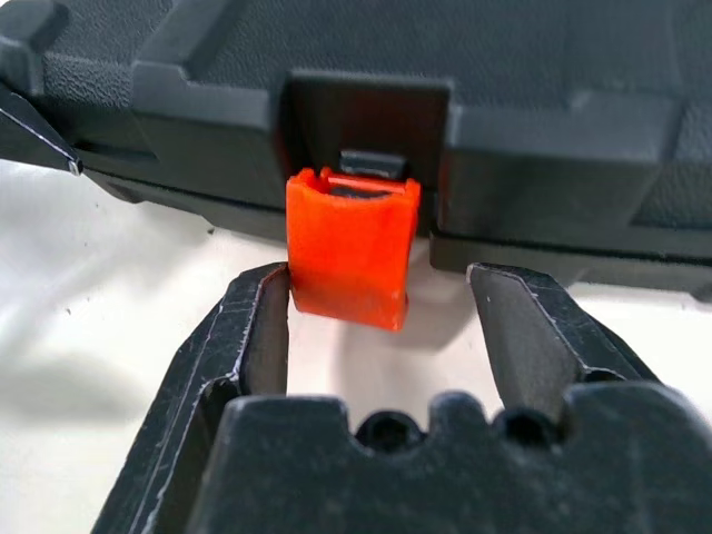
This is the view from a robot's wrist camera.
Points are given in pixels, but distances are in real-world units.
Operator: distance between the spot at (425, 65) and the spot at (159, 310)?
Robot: 0.106 m
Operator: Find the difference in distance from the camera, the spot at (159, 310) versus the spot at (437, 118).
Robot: 0.051 m
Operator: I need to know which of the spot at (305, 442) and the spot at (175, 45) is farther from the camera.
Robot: the spot at (175, 45)
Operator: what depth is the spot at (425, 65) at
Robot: 0.087 m
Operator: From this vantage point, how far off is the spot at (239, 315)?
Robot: 0.076 m
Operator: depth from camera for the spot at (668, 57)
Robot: 0.079 m
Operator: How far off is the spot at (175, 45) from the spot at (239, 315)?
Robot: 0.068 m
